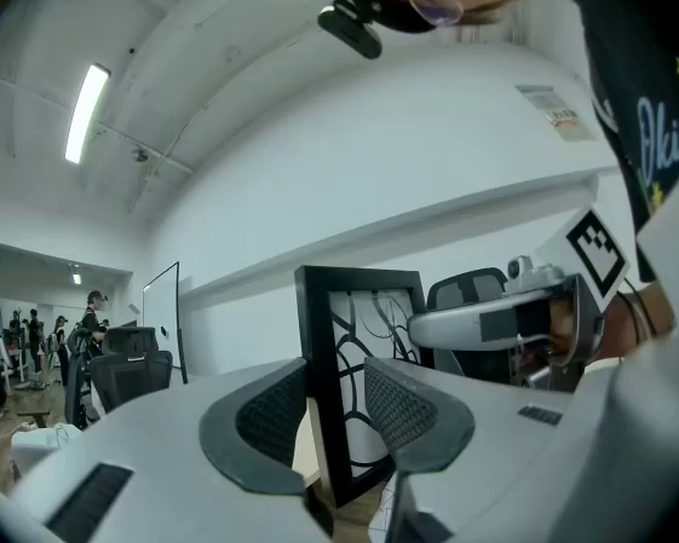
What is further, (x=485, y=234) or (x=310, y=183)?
(x=310, y=183)

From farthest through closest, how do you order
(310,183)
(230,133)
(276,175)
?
(230,133) > (276,175) > (310,183)

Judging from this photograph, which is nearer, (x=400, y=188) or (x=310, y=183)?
(x=400, y=188)

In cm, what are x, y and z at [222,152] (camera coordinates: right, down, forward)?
(-131.7, -135.8, 163.6)

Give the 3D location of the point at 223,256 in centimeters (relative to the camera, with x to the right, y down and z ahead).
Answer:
(-87.7, -11.2, 123.5)

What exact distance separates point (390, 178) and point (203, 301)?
6.121ft

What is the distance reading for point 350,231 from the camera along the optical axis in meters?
0.901

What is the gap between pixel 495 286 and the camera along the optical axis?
0.599 m

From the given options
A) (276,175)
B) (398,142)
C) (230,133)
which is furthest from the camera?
(230,133)

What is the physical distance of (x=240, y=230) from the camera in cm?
121.1

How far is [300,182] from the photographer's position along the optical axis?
1076mm

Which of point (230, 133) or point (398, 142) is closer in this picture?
point (398, 142)

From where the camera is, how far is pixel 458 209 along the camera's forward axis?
827 millimetres

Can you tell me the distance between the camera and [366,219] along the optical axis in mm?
866

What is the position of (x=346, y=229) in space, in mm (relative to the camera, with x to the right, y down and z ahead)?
(37, -211, 894)

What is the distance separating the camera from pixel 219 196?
143.6cm

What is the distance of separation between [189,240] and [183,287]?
49.1 centimetres

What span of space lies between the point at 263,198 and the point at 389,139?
90.0 cm

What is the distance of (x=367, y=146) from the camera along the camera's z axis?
3.098ft

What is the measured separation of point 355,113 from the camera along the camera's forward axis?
3.382 feet

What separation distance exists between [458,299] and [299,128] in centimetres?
155.6

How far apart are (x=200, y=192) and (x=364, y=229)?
194.6cm

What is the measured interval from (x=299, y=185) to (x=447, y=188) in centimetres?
83.3
